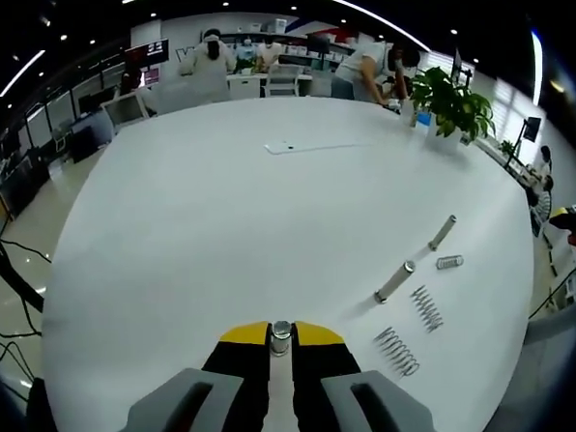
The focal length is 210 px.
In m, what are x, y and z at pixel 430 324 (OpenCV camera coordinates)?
(0.153, 0.112, 0.155)

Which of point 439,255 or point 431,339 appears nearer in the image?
point 431,339

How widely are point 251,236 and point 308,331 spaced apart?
0.15 m

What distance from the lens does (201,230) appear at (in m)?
0.23

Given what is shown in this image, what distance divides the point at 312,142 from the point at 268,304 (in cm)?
38.1

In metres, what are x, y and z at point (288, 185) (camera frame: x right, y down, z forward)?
(0.001, -0.048, 0.312)

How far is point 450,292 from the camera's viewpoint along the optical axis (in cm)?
18.3

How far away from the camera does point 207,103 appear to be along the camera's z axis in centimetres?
95.3

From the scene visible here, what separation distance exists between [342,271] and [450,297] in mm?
152

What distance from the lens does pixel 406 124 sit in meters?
0.78

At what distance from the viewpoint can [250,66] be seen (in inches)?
106.37

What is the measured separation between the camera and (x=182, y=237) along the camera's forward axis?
0.729 feet

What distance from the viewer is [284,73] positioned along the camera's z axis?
2.37 metres

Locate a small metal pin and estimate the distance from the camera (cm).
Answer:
(280,336), 10.2 cm

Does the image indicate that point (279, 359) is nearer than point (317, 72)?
Yes

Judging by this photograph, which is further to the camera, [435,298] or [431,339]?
[435,298]

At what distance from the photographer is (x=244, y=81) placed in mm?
2258

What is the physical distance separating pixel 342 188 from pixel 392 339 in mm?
232
